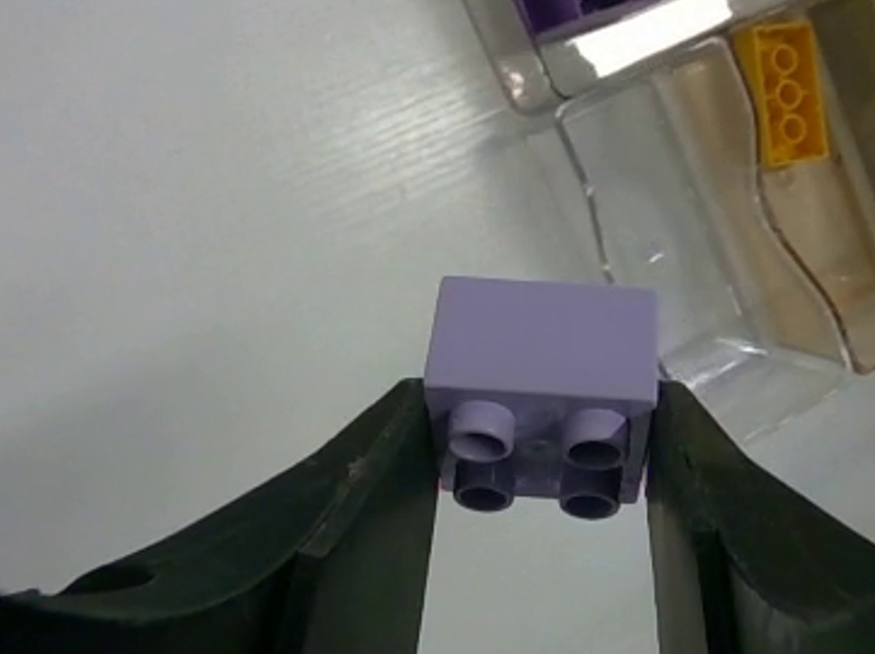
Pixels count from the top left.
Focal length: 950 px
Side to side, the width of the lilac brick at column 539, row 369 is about 3.0 centimetres.
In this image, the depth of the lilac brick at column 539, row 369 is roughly 12.5 centimetres.
